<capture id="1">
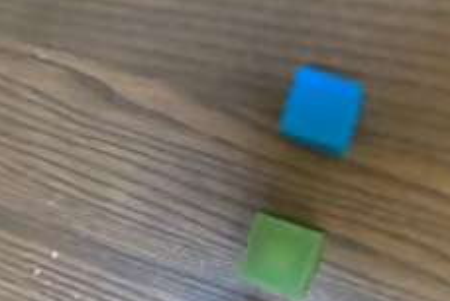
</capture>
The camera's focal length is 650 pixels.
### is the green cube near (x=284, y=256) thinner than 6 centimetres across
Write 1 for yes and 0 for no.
1

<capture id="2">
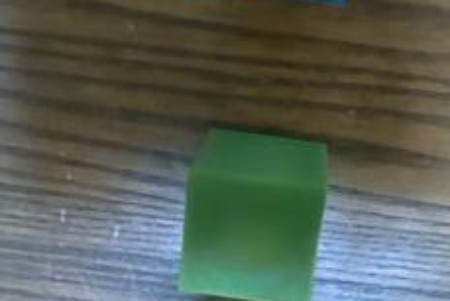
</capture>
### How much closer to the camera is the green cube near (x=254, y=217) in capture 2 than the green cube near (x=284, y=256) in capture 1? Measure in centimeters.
12.0 centimetres

